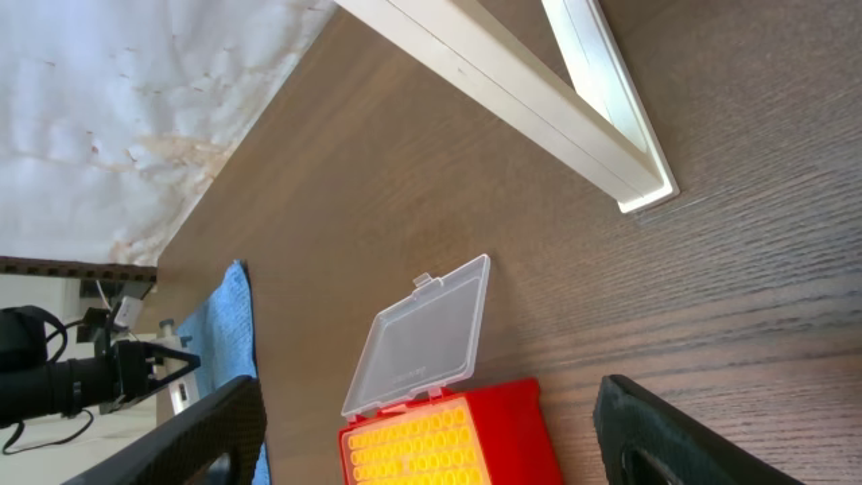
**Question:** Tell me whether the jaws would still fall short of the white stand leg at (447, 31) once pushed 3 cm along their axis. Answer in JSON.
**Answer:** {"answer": true}

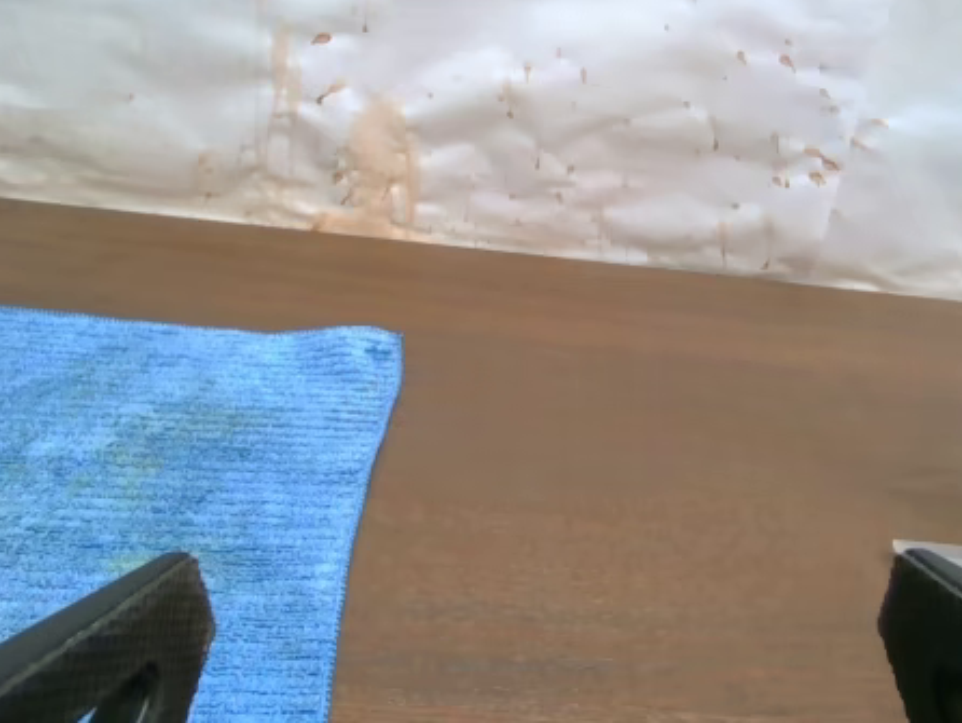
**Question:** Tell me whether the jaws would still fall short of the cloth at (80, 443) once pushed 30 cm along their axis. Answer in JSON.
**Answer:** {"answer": false}

